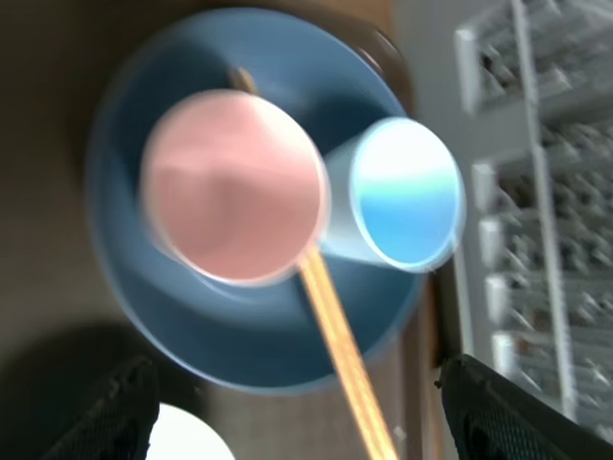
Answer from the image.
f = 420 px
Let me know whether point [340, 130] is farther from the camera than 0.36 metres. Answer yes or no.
No.

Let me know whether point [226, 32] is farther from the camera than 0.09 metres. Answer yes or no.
Yes.

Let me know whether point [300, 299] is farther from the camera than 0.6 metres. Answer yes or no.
No.

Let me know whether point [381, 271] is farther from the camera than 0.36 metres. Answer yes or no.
No.

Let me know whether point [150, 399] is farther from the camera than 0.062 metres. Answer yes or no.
Yes.

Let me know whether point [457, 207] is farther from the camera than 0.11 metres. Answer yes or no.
Yes.

